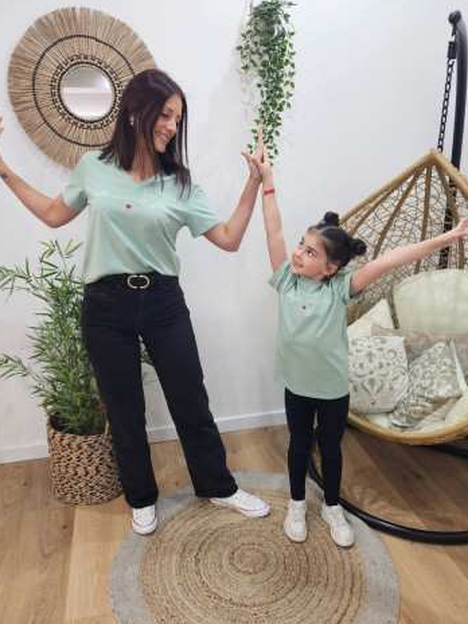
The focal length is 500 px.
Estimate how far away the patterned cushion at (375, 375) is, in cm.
199.7
